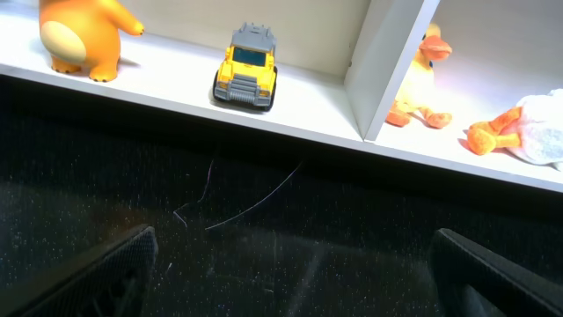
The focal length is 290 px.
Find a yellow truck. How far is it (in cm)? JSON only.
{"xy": [247, 73], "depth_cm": 27.3}
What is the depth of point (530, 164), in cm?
32.7
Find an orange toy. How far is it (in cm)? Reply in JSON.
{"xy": [81, 23], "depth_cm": 24.9}
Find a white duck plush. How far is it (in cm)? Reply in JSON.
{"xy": [524, 131], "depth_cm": 32.3}
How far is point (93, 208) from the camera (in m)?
0.272
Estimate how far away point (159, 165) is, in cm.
34.1
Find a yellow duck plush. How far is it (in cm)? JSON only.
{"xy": [417, 91], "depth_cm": 34.8}
